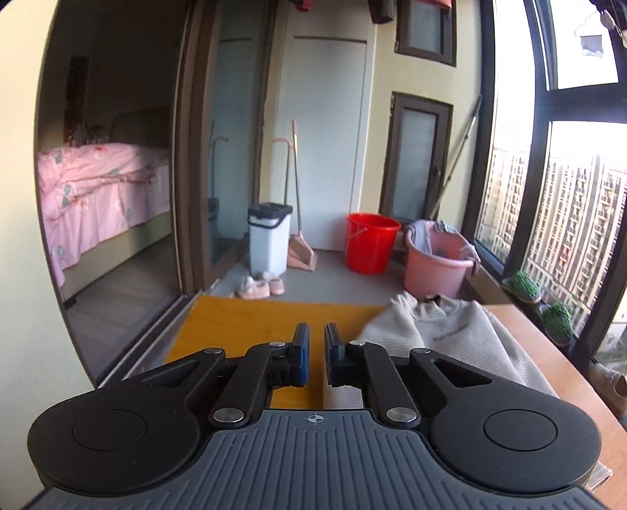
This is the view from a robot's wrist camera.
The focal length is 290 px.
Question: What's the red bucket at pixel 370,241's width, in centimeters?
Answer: 30.0 centimeters.

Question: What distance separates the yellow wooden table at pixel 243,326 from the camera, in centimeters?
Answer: 38.8 centimeters.

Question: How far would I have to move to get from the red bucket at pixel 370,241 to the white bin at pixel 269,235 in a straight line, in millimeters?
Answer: 605 millimeters.

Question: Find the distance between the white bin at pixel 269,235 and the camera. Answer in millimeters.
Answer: 1487 millimeters.

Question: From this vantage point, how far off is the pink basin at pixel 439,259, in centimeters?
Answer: 139.7 centimeters.

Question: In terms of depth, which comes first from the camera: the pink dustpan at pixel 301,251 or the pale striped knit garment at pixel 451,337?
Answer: The pale striped knit garment.

